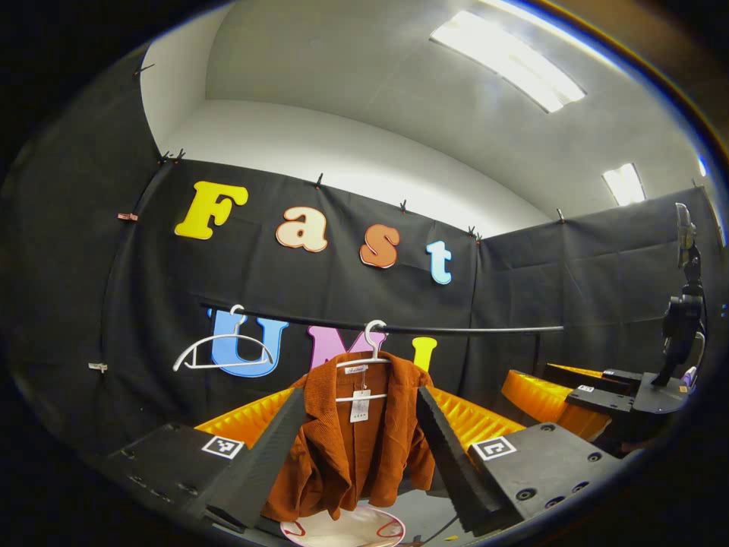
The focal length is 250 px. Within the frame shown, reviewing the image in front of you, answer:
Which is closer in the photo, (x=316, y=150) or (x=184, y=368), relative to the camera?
(x=184, y=368)

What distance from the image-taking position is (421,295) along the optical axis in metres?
1.143

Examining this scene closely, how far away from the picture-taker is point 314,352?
0.916 meters

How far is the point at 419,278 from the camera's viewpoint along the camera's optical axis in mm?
1170

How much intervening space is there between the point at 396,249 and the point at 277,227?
1.914ft

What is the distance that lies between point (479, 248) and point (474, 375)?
772 millimetres

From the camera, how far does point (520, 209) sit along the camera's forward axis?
249.1cm

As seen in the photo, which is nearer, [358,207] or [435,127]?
[358,207]

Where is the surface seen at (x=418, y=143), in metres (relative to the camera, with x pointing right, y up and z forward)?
(0.586, 1.583, 2.226)

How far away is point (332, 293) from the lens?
1.021 m

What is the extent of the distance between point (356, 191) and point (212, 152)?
4.643ft

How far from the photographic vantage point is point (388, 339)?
104.1 cm

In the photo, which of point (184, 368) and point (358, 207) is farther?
point (358, 207)

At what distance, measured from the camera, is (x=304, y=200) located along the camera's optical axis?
1.117m

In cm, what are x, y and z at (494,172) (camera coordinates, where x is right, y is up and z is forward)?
(155.5, 136.9, 237.0)

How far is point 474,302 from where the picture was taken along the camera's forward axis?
1.042 m

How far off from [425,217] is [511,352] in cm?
95.2

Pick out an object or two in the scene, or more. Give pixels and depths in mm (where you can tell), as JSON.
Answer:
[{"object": "laundry hamper", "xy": [344, 528]}, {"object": "rust-brown jacket", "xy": [351, 448], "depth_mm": 407}, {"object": "black rail", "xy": [408, 329], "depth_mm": 470}, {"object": "white hanger", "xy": [364, 365]}]
